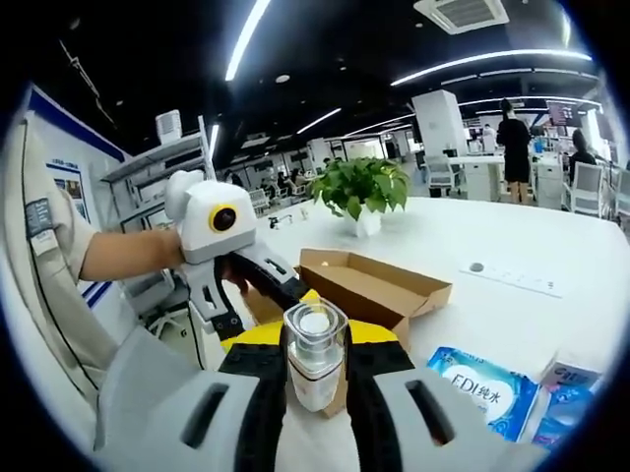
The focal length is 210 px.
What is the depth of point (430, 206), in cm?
89.5
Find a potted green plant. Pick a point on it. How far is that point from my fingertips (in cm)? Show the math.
Where the fingertips would meet: pixel (333, 316), depth ≈ 12.8 cm
Potted green plant: pixel (357, 189), depth ≈ 67.1 cm
Forward = object depth - fingertip depth = 67.1 - 12.8 = 54.3 cm
Right of the fingertips ≈ 12.8 cm
Down from the fingertips ≈ -19.9 cm
Distance = √(forward² + right² + down²) = √(54.3² + 12.8² + (-19.9)²) = 59.2 cm
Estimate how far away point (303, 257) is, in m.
0.479
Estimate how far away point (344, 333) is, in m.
0.097
